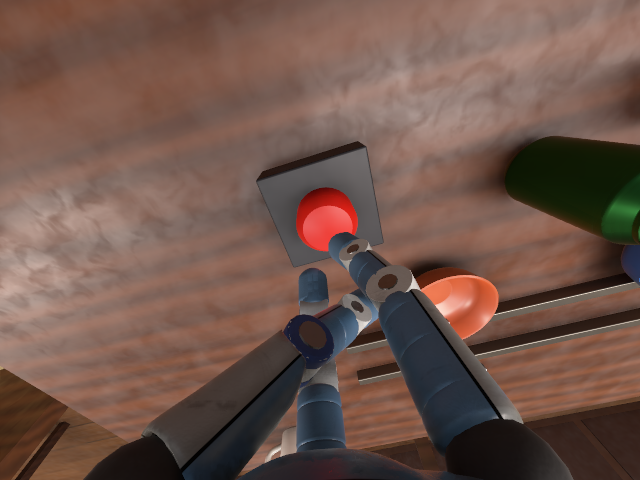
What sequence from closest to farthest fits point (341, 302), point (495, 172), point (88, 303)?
1. point (341, 302)
2. point (495, 172)
3. point (88, 303)

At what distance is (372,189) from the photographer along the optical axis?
0.698 ft

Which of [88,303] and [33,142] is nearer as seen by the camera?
[33,142]

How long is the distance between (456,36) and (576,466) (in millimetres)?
3340

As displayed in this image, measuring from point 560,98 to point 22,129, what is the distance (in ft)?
1.607

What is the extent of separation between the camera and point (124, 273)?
0.944 ft

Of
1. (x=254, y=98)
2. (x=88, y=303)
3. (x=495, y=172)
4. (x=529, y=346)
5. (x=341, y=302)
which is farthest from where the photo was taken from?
(x=529, y=346)

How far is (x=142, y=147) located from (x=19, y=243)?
19.6 cm

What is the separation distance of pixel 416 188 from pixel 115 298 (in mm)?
400

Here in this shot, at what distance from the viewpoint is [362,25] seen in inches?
7.26

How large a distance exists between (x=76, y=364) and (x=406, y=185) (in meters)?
0.552

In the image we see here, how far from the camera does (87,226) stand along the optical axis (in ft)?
0.837

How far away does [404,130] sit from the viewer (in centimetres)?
22.4

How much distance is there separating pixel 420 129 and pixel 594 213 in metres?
0.144

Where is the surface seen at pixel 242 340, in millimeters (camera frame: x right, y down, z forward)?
(-119, 155, 359)

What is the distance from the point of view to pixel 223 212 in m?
0.255

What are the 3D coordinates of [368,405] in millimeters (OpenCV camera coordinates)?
(99, 338, 476)

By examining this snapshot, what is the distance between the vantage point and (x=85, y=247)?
267 mm

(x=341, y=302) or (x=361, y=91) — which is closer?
(x=341, y=302)

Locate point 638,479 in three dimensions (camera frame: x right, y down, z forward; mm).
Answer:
(2442, 1836, 1788)

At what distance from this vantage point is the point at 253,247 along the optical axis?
0.279 metres

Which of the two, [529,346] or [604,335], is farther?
[604,335]

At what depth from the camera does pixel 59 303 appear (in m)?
0.305
